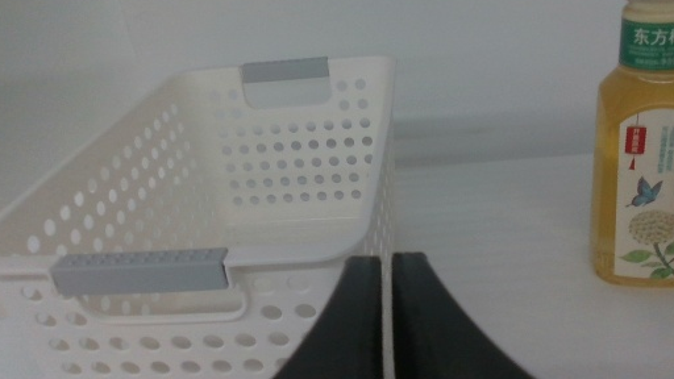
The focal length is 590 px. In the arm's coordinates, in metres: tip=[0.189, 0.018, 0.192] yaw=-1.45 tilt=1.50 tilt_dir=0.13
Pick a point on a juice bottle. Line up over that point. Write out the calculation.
Juice bottle: pixel (654, 121)
Where the gripper would land: below the picture
Error right in the picture ≈ 0.155 m
Error up in the picture ≈ 0.217 m
Picture right, in the arm's axes = (cos(yaw), sin(yaw)) = (cos(-1.45), sin(-1.45)) = (0.121, -0.993)
Picture up, in the arm's axes = (-sin(yaw), cos(yaw)) = (0.993, 0.121)
Move = error right × picture right + error up × picture up = 0.155 × (0.121, -0.993) + 0.217 × (0.993, 0.121) = (0.234, -0.128) m
Goal = tip + move = (0.189, 0.018) + (0.234, -0.128) = (0.423, -0.110) m
Length of the move = √(0.234² + (-0.128)²) = 0.267 m
Lined up before the move (within 0.02 m)? 0.267 ≥ 0.02, so no
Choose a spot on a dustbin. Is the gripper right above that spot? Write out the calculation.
Dustbin: pixel (206, 220)
Where the gripper would land: below the picture
Error right in the picture ≈ -0.151 m
Error up in the picture ≈ 0.330 m
Picture right, in the arm's axes = (cos(yaw), sin(yaw)) = (cos(-1.45), sin(-1.45)) = (0.121, -0.993)
Picture up, in the arm's axes = (-sin(yaw), cos(yaw)) = (0.993, 0.121)
Move = error right × picture right + error up × picture up = -0.151 × (0.121, -0.993) + 0.330 × (0.993, 0.121) = (0.309, 0.190) m
Goal = tip + move = (0.189, 0.018) + (0.309, 0.190) = (0.498, 0.208) m
Length of the move = √(0.309² + 0.190²) = 0.363 m
Lined up (within 0.02 m)? 0.363 ≥ 0.02, so no
